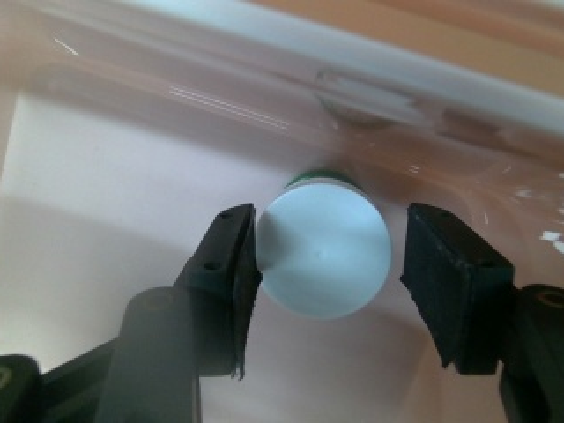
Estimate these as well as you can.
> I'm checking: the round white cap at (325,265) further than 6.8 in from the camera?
No.
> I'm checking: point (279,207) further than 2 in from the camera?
Yes.
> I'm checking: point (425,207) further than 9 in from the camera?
No.
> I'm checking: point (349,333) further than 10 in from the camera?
No.
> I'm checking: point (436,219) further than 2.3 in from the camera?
Yes.
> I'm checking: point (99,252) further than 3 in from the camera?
Yes.
